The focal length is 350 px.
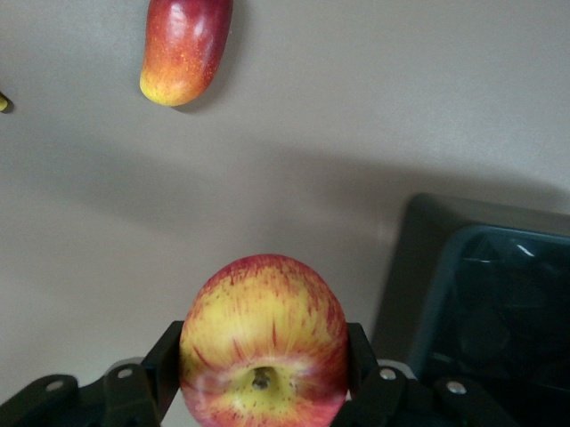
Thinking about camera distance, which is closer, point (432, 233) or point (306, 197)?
point (432, 233)

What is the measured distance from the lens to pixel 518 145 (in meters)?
0.352

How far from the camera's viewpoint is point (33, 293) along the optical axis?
0.410 metres

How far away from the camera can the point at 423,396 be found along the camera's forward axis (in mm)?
107

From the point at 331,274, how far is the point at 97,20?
350 mm

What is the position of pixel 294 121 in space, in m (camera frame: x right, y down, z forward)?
(0.007, -0.097, 0.349)

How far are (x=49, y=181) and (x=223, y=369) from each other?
35.6cm

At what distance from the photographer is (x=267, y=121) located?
13.75 inches

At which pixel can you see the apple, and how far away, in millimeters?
(264,342), 121 millimeters

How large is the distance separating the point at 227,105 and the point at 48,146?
0.196m

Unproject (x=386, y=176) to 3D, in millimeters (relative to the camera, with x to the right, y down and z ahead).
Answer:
(104, -43, 363)

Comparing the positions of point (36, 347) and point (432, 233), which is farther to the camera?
point (36, 347)

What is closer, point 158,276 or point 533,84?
point 533,84

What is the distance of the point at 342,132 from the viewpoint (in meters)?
0.351

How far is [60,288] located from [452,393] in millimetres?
446

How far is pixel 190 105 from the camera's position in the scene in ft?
1.135

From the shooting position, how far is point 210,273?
39.9cm

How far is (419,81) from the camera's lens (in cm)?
33.6
